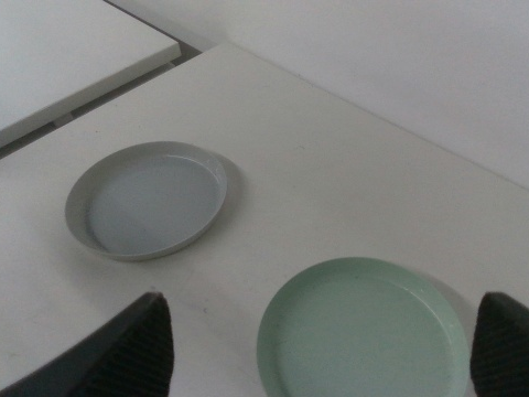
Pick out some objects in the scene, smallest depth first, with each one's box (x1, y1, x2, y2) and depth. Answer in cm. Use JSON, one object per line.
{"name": "green plate", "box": [257, 258, 469, 397], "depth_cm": 48.8}
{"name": "gray plate", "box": [65, 142, 227, 260], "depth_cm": 61.0}

